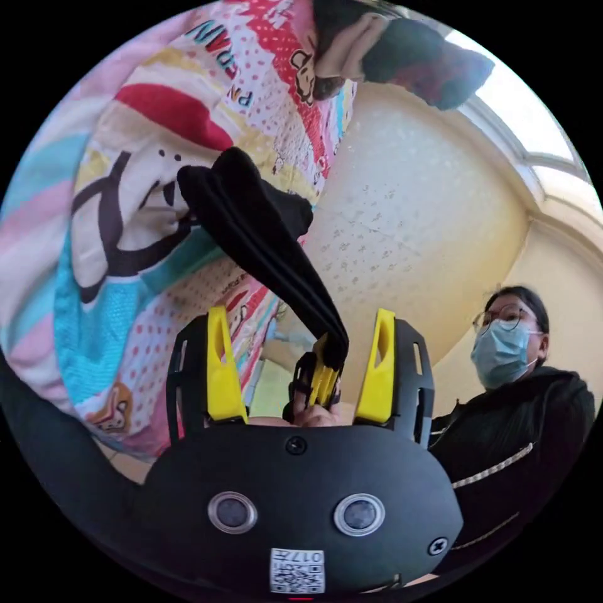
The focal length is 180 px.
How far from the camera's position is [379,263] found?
1.60 meters

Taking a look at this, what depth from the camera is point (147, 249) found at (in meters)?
0.11

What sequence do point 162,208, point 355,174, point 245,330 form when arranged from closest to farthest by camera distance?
point 162,208
point 245,330
point 355,174

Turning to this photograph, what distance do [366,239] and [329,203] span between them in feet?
1.54

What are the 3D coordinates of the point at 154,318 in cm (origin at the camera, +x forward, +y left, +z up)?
(14.6, 15.5, -1.1)

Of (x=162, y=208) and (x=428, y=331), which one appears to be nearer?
(x=162, y=208)

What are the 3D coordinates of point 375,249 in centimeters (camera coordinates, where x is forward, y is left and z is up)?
(153.5, -68.4, 55.1)

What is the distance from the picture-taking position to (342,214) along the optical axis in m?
1.42

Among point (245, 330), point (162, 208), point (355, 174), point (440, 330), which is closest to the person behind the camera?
point (162, 208)

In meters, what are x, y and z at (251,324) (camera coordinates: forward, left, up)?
(0.773, 0.231, -0.074)

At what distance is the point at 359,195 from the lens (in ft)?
4.28

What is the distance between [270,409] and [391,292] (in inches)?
78.88

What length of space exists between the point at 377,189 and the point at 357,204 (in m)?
0.23

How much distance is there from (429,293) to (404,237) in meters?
0.71

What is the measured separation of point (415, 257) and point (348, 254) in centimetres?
67.9

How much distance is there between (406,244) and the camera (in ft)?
4.77

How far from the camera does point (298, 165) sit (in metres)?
0.47

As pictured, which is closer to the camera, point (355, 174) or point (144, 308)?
point (144, 308)

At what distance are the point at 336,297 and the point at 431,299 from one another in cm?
110.0

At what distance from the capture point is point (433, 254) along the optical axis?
1.45 meters

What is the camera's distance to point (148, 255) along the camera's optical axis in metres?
0.11

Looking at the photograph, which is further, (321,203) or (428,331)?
(428,331)

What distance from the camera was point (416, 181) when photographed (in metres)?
1.13
